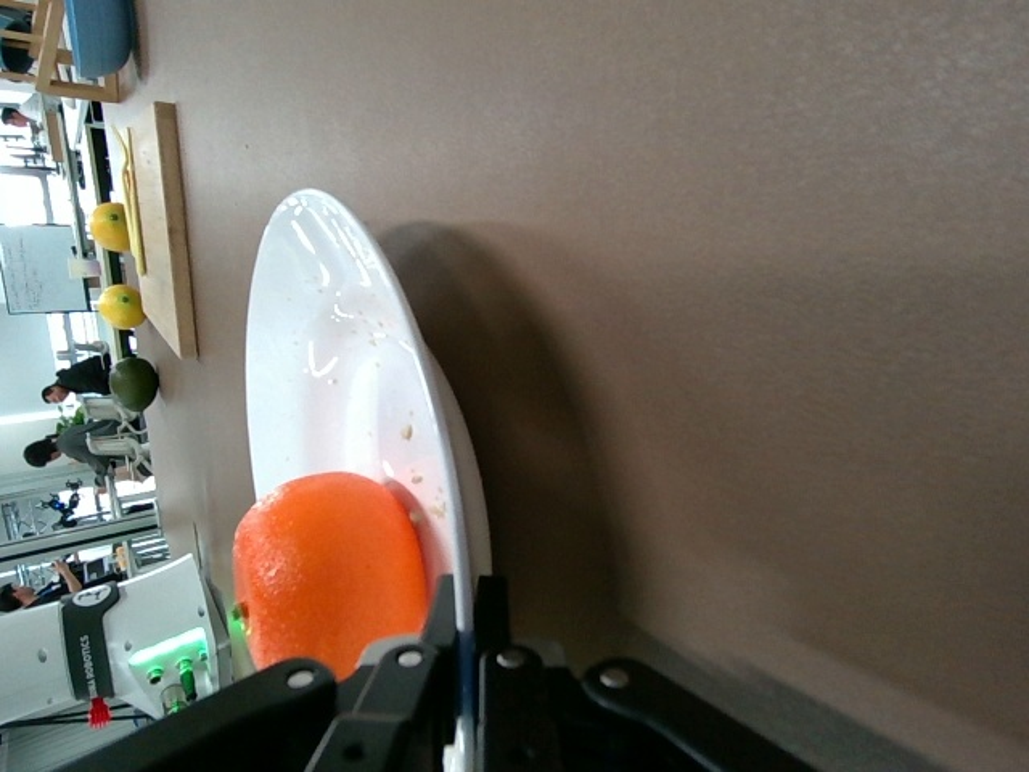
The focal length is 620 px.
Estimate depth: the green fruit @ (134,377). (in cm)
94.8 centimeters.

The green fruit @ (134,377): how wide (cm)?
7.4 centimeters.

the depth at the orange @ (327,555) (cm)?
18.0 centimeters.

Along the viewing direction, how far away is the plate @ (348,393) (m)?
0.251 meters.

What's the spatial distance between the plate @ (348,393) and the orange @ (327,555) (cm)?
8.6 centimeters.

